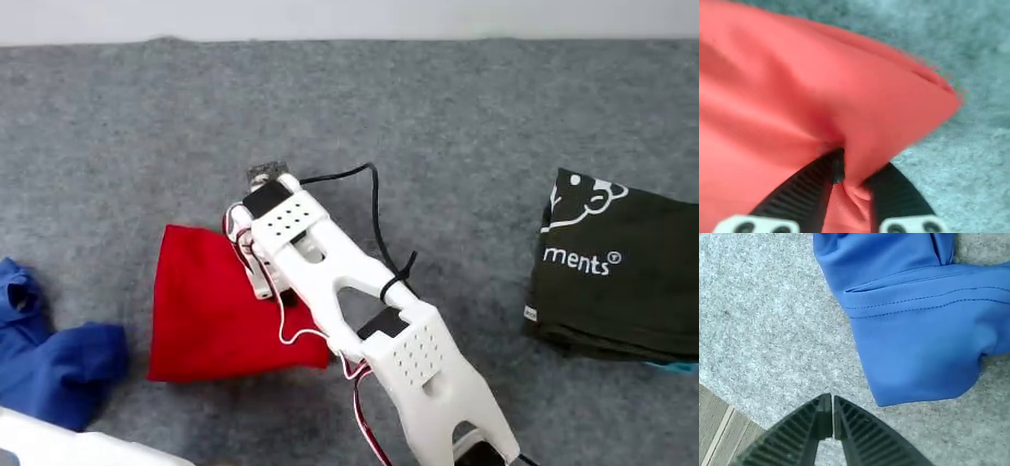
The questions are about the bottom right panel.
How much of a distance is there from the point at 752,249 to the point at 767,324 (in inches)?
2.63

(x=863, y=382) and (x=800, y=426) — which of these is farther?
(x=863, y=382)

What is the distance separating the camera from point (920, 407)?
228 mm

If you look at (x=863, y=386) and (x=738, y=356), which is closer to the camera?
(x=863, y=386)

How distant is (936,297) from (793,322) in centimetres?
12.7

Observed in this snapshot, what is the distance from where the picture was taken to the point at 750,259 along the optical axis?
0.253 metres

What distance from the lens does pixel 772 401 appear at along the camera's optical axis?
262mm

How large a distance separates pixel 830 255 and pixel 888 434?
0.139 m

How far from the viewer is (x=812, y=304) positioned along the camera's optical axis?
24.3cm

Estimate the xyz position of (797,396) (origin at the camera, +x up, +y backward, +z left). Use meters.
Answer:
(-0.042, -0.255, 0.052)

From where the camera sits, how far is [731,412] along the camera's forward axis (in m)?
1.074

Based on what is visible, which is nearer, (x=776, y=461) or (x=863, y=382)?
(x=776, y=461)

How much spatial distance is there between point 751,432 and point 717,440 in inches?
6.32

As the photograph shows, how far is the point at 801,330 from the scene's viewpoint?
0.812ft

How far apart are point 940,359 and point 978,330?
2.6cm

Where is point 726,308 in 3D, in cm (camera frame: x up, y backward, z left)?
(3.8, -26.3, 11.9)

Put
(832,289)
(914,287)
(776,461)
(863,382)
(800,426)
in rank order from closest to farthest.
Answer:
(776,461) → (800,426) → (914,287) → (832,289) → (863,382)

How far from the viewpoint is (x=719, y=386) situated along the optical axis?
0.900 ft

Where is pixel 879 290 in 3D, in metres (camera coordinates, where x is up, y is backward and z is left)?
(0.038, -0.183, -0.016)

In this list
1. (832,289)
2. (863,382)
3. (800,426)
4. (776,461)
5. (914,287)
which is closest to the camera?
(776,461)

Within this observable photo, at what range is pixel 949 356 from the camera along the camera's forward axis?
6.67 inches

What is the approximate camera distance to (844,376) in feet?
0.793

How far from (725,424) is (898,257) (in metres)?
1.094
